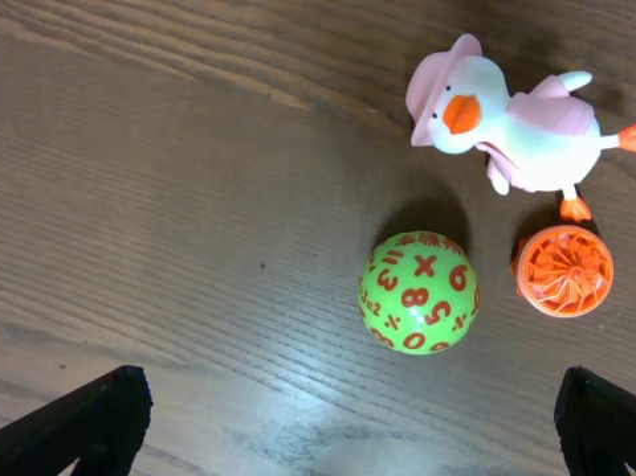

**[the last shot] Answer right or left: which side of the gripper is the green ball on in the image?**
right

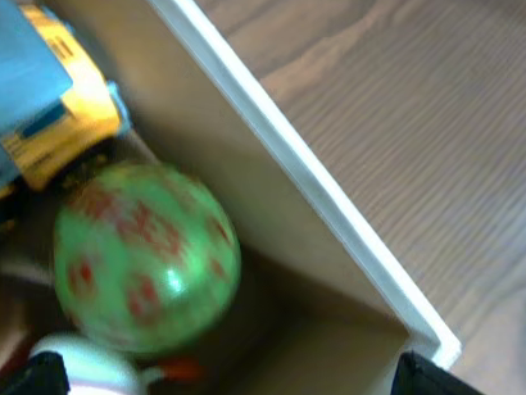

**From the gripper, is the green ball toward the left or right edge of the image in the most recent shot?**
left

